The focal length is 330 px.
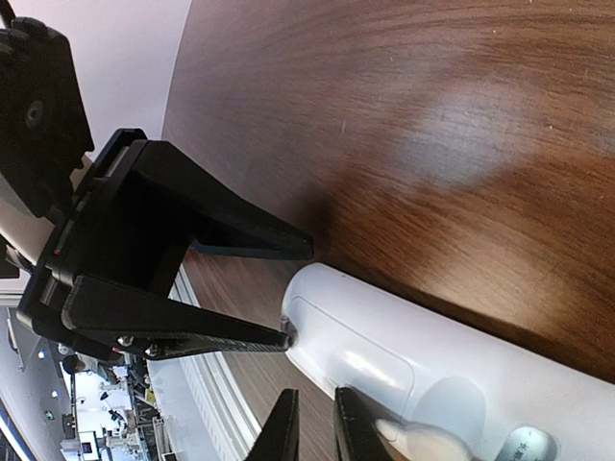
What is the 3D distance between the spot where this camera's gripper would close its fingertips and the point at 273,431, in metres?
0.029

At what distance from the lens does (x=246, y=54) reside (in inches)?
8.68

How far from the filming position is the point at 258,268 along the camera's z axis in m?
0.190

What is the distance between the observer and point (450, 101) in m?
0.088

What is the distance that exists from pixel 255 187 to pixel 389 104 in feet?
0.358

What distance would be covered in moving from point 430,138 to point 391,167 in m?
0.018

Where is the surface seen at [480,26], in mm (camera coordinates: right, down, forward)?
(51, -61, 76)

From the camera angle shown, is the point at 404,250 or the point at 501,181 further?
the point at 404,250

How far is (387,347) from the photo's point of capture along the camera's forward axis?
0.083 meters

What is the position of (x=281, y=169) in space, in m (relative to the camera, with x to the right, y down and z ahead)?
(-0.016, -0.031, 0.170)

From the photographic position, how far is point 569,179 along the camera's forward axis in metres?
0.060

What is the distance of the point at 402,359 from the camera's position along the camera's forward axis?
0.078 m

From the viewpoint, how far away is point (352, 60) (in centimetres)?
12.4

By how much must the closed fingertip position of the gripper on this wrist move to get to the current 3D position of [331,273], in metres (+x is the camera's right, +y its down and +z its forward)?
(0.005, -0.038, 0.029)

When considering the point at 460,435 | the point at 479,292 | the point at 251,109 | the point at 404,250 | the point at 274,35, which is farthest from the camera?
the point at 251,109

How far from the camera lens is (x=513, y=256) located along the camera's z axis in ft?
0.239

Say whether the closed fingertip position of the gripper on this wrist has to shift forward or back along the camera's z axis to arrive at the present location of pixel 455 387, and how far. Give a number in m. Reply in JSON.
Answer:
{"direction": "back", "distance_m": 0.028}

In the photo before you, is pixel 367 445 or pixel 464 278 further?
pixel 464 278

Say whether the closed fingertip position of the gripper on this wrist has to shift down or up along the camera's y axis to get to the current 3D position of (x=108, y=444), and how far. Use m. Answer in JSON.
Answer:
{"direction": "down", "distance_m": 1.986}

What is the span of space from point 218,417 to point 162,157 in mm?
245

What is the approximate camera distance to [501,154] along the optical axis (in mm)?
75

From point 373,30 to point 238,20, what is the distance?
18.7cm

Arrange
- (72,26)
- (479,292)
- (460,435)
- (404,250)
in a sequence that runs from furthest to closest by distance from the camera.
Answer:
(72,26)
(404,250)
(479,292)
(460,435)

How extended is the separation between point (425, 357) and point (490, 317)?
22mm

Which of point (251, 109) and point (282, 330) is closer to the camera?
point (282, 330)

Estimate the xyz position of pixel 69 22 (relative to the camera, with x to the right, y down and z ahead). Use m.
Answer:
(-0.448, -0.380, 0.400)

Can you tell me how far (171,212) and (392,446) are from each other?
12.5cm
